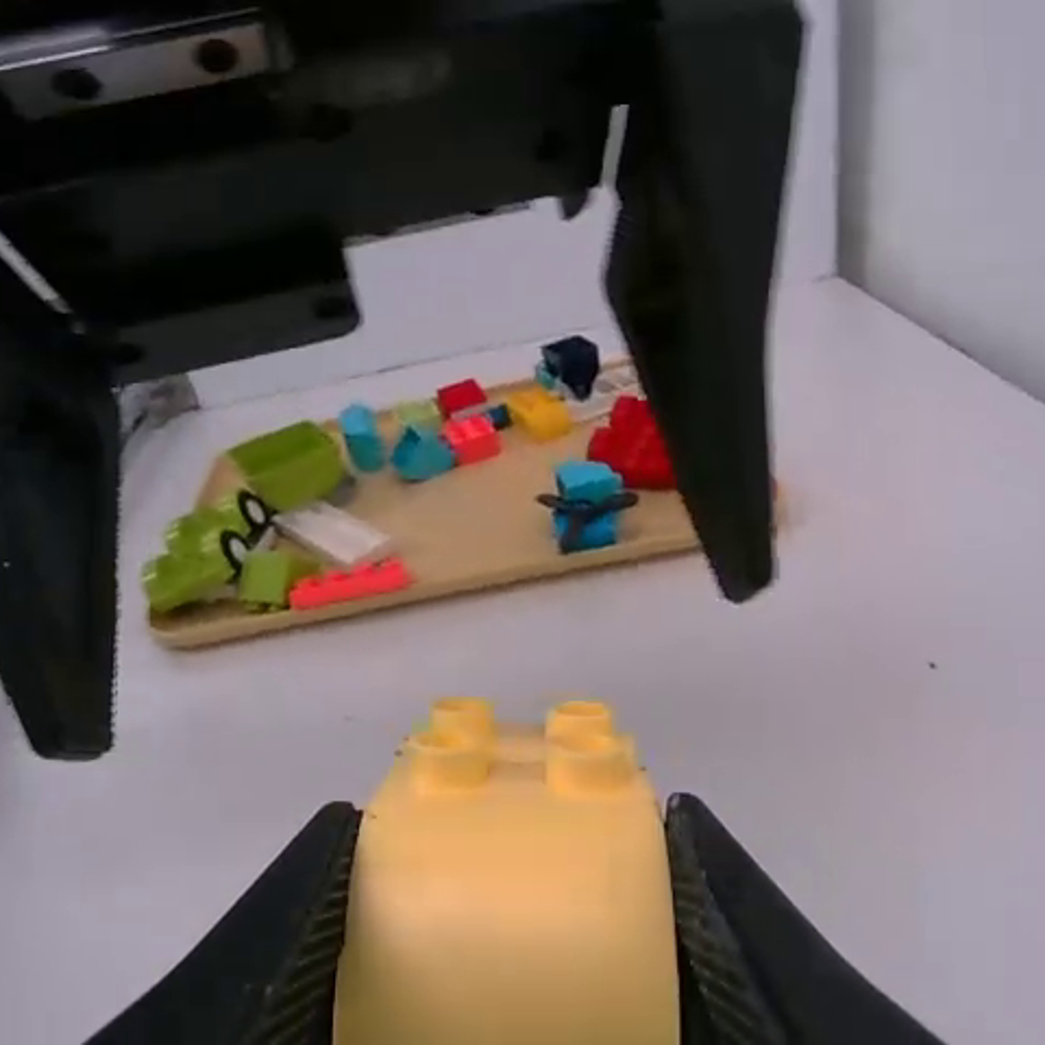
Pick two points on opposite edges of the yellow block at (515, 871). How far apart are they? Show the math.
Real size ~ 3.0 cm
Opposite edges: (353, 871), (667, 871)
Size in the image = 667 - 353 = 314 px
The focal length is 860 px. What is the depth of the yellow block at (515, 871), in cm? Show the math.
Distance = focal length * real size / size in the image = 860 * 3.0 / 314 = 8.2 cm
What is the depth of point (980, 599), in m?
0.403
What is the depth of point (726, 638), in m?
0.411
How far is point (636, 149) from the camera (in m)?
0.129
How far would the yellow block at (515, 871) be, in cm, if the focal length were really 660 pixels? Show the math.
Distance = focal length * real size / size in the image = 660 * 3.0 / 314 = 6.3 cm
